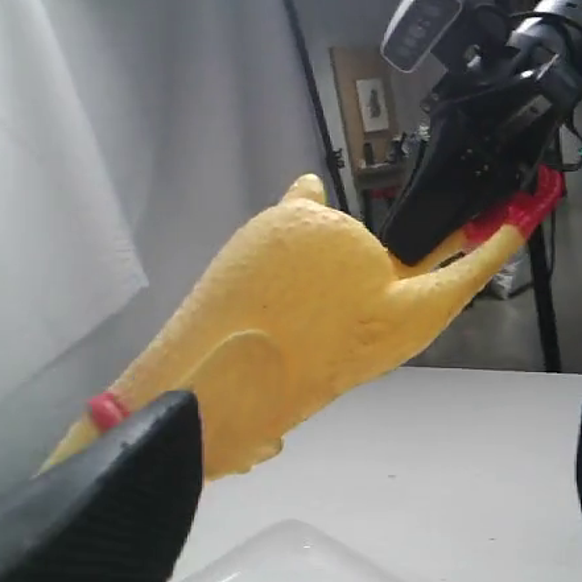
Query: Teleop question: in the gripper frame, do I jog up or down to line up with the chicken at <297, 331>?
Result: Down.
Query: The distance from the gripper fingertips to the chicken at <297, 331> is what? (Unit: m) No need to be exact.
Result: 0.14 m.
